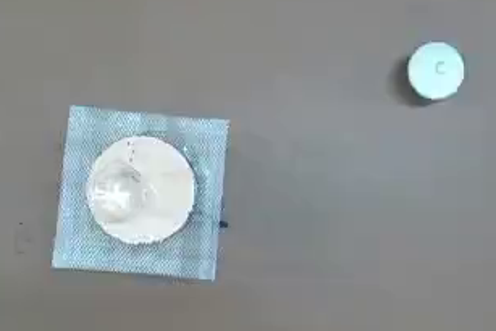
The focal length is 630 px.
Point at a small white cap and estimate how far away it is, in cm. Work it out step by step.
Location: (435, 63)
Edge pixels: (407, 71), (464, 71)
Size in the image = 464 - 407 = 57 px
Actual size ≈ 5.3 cm
Distance = focal length * actual size / size in the image = 630 * 5.3 / 57 = 58.6 cm
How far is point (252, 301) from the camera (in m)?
0.617
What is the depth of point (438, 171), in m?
0.617
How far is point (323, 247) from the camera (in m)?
0.617
